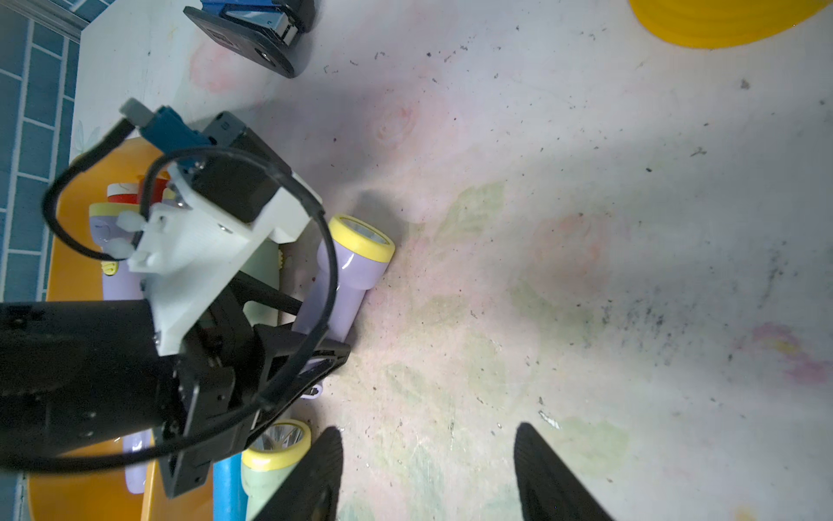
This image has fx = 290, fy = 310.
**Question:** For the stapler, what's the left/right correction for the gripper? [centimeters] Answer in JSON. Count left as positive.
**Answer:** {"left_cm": 14.9}

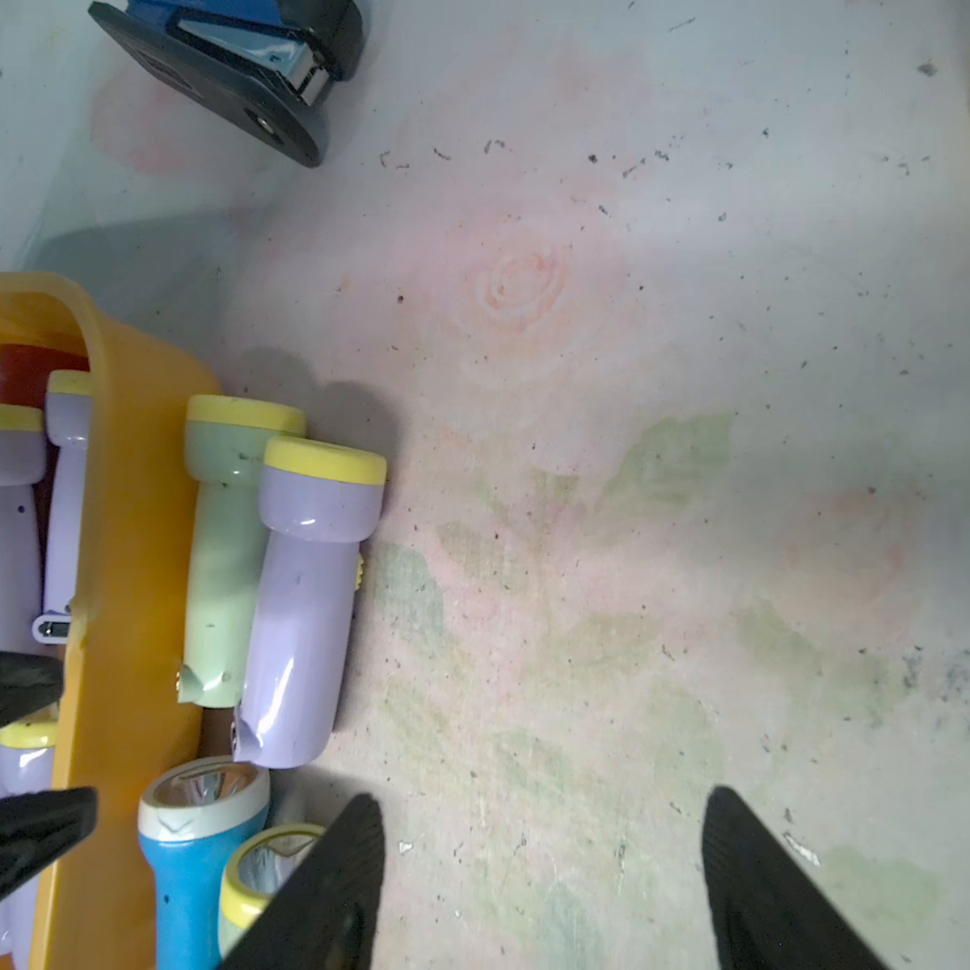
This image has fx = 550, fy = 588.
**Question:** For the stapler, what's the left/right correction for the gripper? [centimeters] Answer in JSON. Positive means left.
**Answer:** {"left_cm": 12.6}

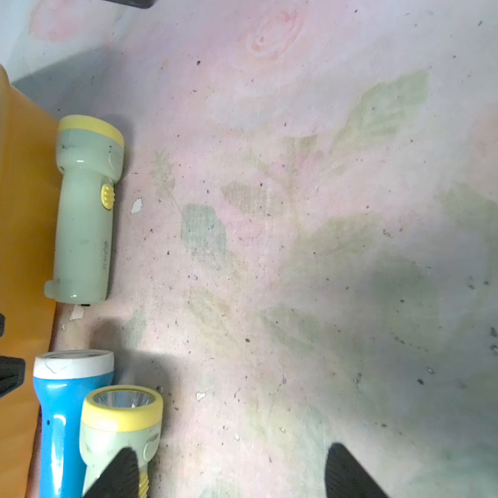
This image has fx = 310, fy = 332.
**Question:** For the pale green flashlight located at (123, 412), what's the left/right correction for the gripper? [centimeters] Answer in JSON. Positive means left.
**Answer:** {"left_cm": 5.5}

